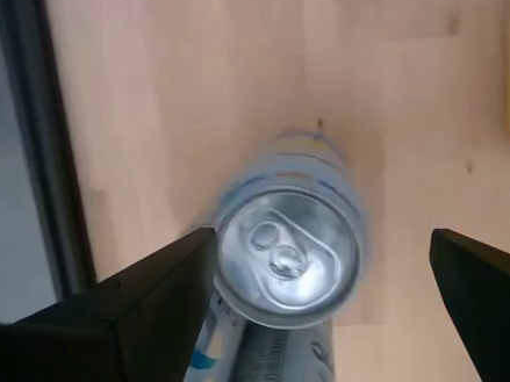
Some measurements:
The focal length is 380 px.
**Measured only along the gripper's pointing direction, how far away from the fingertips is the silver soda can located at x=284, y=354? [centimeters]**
3.6cm

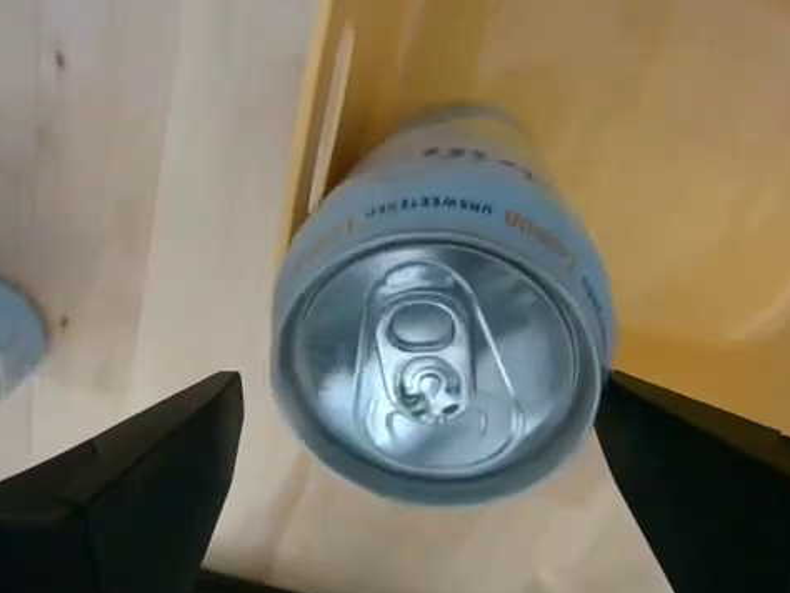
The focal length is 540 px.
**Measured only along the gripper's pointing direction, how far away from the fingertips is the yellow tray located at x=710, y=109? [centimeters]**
9.8cm

